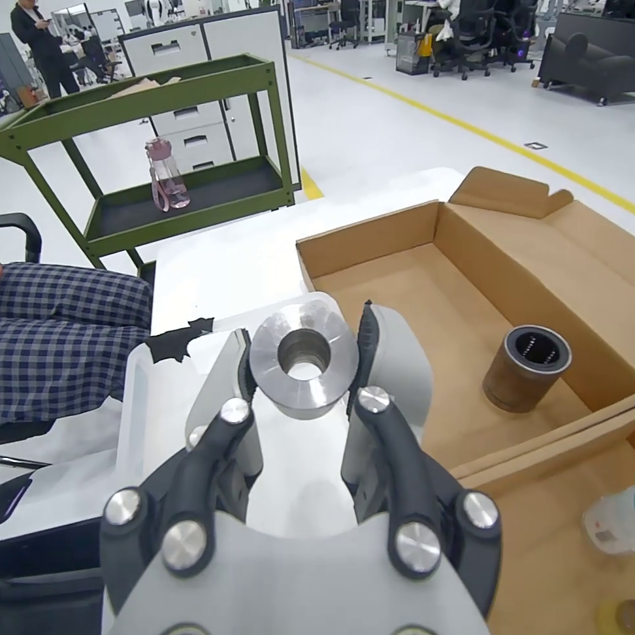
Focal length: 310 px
<question>To set a sponge in the same half of the image as the black tape, should the robot put it in the right or left half?</question>
<answer>Left</answer>
<question>Counting pixel columns from the left edge, does the black tape come after the middle column?</question>
<answer>No</answer>
